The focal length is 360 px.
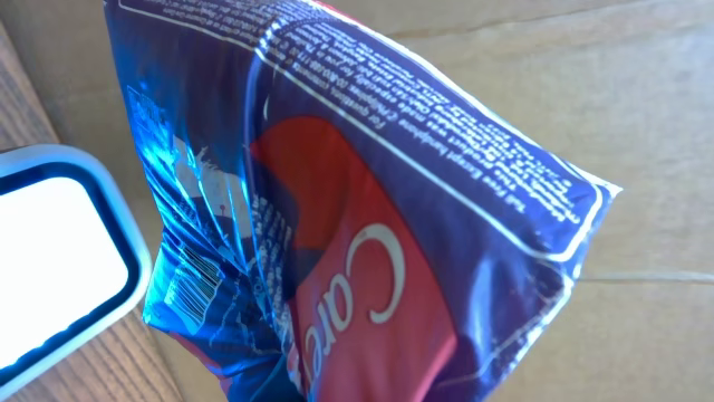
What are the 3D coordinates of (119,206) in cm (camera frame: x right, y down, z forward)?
(-10.8, 0.3, 16.7)

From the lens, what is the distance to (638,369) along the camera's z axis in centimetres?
22.2

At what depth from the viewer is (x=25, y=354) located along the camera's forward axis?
5.65 inches

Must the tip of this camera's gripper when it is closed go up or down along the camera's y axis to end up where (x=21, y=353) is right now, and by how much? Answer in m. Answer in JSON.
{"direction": "down", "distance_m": 0.026}

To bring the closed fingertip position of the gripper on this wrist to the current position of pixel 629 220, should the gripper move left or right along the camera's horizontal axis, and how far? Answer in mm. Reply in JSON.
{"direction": "right", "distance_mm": 145}

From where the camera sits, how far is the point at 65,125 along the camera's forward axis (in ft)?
0.776

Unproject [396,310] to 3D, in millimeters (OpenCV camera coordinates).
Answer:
(7, 19, 61)

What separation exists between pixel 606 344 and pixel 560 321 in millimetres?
32

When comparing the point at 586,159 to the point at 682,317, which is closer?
the point at 586,159

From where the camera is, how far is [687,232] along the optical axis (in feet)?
0.607

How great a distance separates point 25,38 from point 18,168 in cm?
14.1

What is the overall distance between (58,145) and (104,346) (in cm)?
17.0

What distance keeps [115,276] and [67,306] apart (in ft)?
0.069

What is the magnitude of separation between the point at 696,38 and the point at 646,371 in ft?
0.625

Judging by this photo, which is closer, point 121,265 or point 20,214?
point 20,214

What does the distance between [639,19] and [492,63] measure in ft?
0.201

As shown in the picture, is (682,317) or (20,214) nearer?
(20,214)

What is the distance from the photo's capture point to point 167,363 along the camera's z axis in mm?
303

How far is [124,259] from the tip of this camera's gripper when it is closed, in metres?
0.135

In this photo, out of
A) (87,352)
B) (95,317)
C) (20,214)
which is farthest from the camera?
(87,352)

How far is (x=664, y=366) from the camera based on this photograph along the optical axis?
0.218m

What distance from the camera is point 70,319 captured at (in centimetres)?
15.6

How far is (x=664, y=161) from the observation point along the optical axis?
174 millimetres

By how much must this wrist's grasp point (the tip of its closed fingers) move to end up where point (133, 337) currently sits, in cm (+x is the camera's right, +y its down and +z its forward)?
(-16.8, 7.1, 17.9)

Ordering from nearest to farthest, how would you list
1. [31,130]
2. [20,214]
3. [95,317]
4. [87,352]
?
[20,214]
[95,317]
[31,130]
[87,352]

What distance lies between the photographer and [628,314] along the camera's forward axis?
20.8 cm

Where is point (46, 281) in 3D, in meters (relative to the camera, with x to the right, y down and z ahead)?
(-0.129, 0.035, 0.151)
